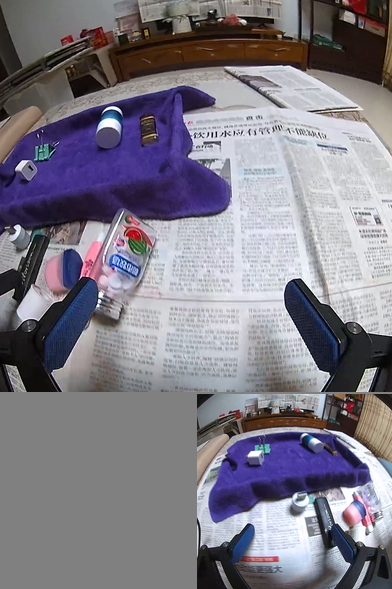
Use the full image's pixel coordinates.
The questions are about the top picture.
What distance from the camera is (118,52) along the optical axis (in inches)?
66.95

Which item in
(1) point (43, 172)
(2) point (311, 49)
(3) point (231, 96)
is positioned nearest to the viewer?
(1) point (43, 172)

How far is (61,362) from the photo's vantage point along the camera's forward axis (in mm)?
54

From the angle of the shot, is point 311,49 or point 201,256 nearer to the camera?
point 201,256

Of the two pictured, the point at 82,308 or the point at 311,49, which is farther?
the point at 311,49

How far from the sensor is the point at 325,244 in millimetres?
161

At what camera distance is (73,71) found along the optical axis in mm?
1690

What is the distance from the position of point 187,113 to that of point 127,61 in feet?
6.362

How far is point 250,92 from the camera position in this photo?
372 mm

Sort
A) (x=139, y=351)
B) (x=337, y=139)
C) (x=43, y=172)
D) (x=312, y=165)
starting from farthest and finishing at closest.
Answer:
(x=43, y=172)
(x=337, y=139)
(x=312, y=165)
(x=139, y=351)

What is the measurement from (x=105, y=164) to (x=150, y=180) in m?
0.113

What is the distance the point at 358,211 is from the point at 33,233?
14.45 inches

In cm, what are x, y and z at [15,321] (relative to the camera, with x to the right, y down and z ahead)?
(-18.5, 12.2, 13.8)

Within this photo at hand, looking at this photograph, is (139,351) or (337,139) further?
(337,139)

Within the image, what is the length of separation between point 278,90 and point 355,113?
15.5 centimetres

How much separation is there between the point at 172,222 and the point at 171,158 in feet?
0.186

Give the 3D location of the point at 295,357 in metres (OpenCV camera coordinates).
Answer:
(0.070, 0.109, 0.109)

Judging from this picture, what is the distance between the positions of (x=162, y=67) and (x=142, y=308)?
214.3 cm

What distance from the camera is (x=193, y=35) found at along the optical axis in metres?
1.603

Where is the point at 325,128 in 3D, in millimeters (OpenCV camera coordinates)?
(192, -105, 276)

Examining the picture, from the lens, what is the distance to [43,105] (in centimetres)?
119.3

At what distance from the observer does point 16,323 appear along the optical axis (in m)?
0.137

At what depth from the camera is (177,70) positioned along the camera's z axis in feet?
6.045
